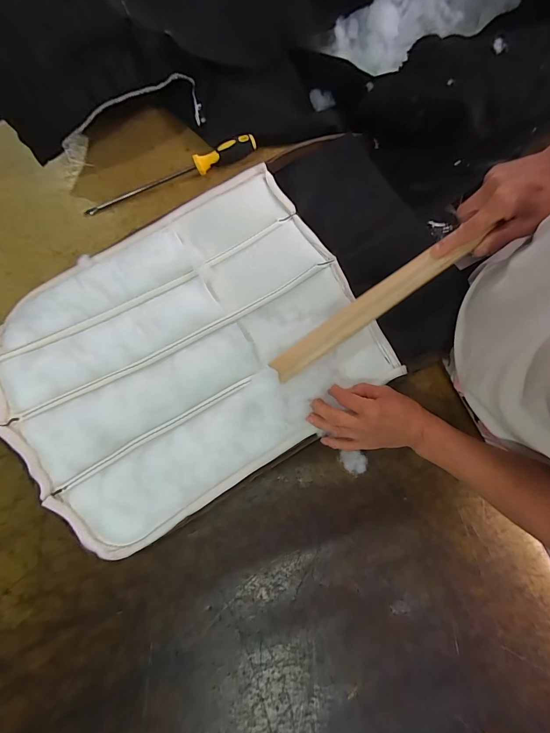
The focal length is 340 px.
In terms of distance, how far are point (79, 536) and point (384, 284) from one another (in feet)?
1.599

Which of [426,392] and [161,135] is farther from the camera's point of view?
[161,135]

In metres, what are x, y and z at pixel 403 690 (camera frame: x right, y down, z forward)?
(0.166, 0.408, 0.418)

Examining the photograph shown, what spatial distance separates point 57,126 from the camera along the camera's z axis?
1.817 feet

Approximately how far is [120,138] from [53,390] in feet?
1.497

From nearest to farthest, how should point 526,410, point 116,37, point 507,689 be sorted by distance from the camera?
point 526,410 < point 507,689 < point 116,37

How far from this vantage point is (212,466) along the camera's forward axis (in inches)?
18.37

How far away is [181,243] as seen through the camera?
1.771ft

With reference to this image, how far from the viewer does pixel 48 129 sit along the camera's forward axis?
55.5cm

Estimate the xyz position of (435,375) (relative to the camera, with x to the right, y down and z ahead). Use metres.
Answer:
(0.242, 0.013, 0.485)

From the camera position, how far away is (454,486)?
1.478 ft

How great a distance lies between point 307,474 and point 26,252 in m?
0.578

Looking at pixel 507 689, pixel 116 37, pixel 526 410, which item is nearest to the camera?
pixel 526 410

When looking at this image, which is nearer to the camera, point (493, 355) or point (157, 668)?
point (493, 355)

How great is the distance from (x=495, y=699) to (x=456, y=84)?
84.4cm

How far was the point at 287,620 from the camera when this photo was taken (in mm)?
452

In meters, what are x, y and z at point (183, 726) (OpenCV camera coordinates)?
(-0.108, 0.446, 0.443)

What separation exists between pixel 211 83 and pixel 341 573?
0.797m

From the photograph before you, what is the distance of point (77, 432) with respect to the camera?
1.491 ft

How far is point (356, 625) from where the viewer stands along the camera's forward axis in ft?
1.448

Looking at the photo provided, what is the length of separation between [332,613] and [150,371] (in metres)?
0.402

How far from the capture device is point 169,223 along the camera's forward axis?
1.805 feet
